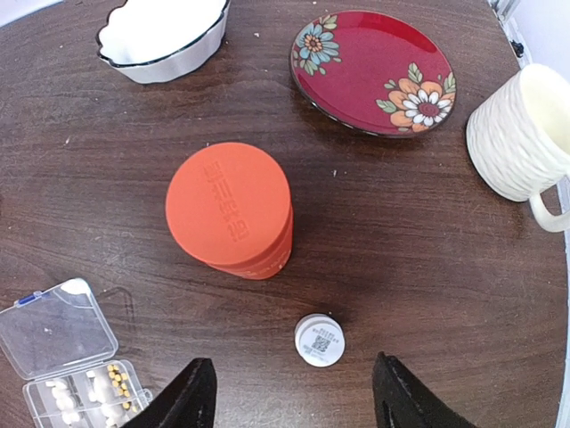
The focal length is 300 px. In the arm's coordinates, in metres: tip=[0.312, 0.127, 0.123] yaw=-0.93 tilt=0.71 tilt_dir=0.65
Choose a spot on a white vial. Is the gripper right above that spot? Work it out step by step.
White vial: at (319, 338)
Going straight down, the gripper lands at: (294, 346)
Offset right in the picture ≈ 0.013 m
Offset up in the picture ≈ 0.004 m
Picture right, in the arm's axes = (cos(yaw), sin(yaw)) = (cos(-0.93), sin(-0.93)) = (0.598, -0.802)
Picture up, in the arm's axes = (-sin(yaw), cos(yaw)) = (0.802, 0.598)
Move = offset right × picture right + offset up × picture up = 0.013 × (0.598, -0.802) + 0.004 × (0.802, 0.598) = (0.011, -0.008) m
Goal = tip + move = (0.312, 0.127) + (0.011, -0.008) = (0.323, 0.119) m
Distance to move = √(0.011² + (-0.008)²) = 0.014 m
Lined up (within 0.02 m)? 0.014 < 0.02, so yes
